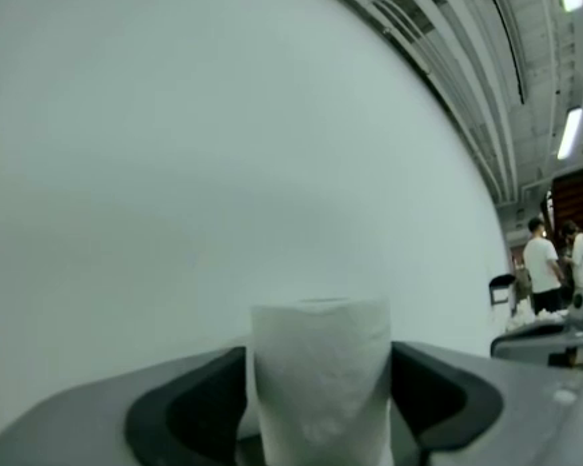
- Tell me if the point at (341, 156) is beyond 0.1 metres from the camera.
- Yes
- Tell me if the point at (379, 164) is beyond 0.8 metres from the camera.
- No
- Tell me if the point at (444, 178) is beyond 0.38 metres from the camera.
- Yes
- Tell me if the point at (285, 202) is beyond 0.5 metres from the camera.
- No
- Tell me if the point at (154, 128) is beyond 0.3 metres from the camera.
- No
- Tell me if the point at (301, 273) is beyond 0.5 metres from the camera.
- No
